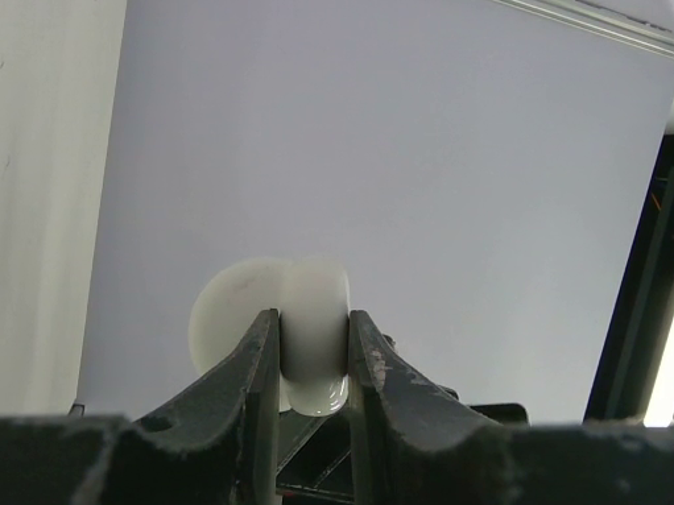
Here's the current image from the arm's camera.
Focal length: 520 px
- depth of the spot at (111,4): 0.51 meters
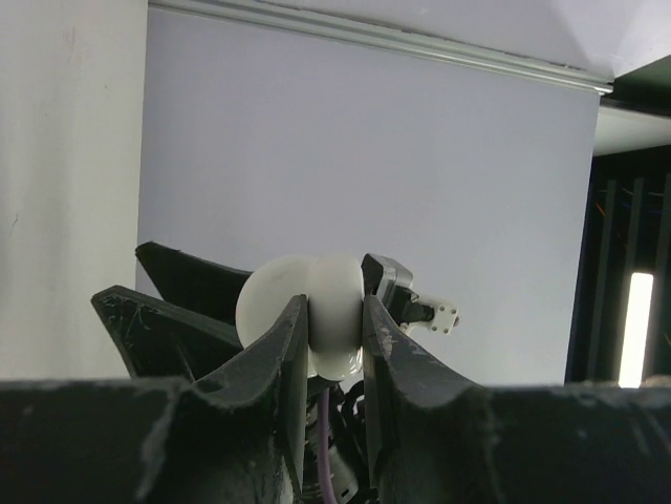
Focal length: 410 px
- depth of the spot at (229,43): 0.69 meters
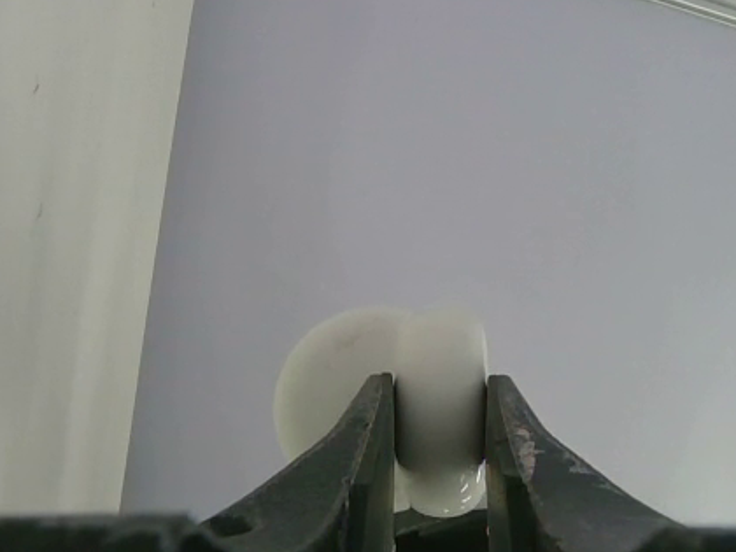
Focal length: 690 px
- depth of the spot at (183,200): 0.74 meters
